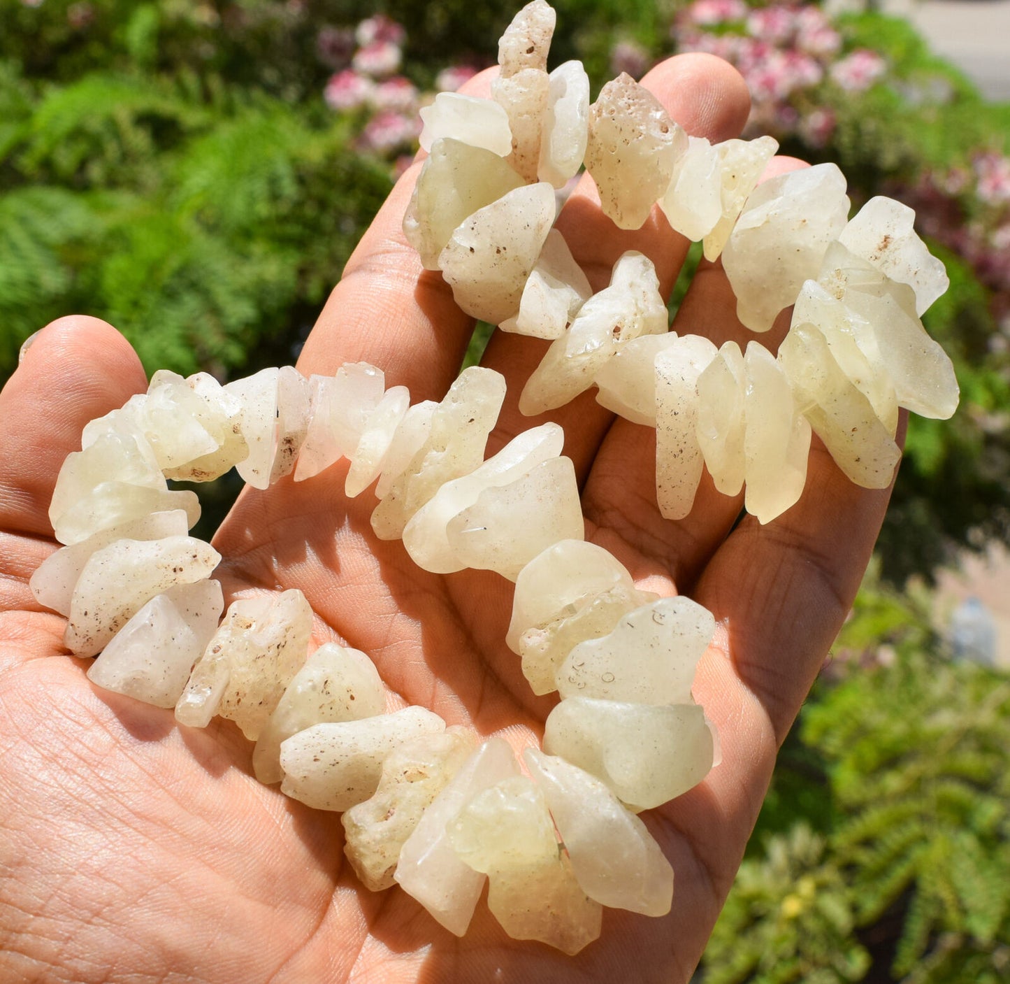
From the lens, the white stone bead @ (435, 847) is about 0.19 m away.
The scene depth at the cluster of stone beads @ (340, 691) is 0.21 m.
From the viewpoint of this photo, the spot at (596, 836) is 0.19 m away.
The spot at (277, 710) has a depth from the camera of 0.21 m.
